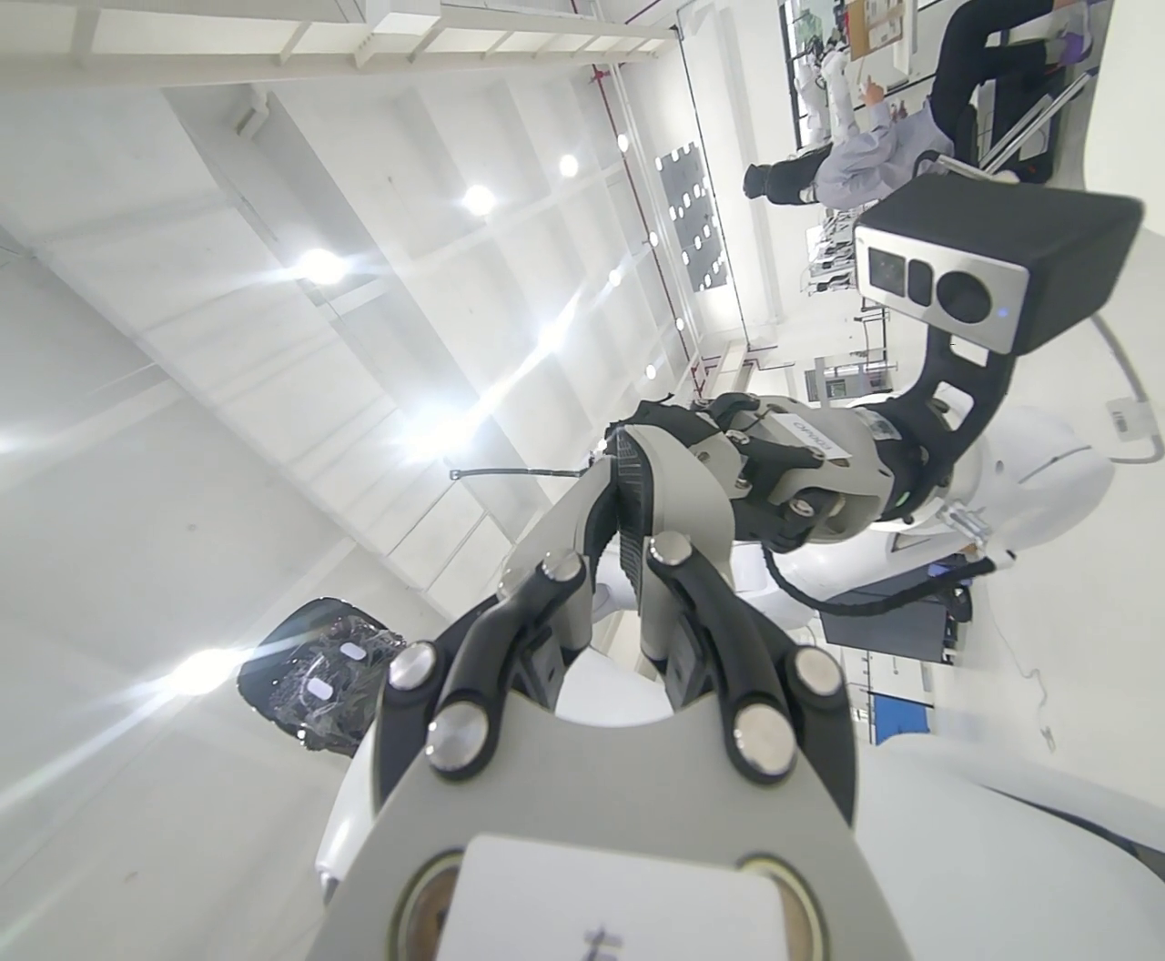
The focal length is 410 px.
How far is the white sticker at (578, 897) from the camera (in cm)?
4.4
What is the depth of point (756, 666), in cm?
6.3
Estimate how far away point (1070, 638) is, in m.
2.036
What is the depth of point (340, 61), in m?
4.280
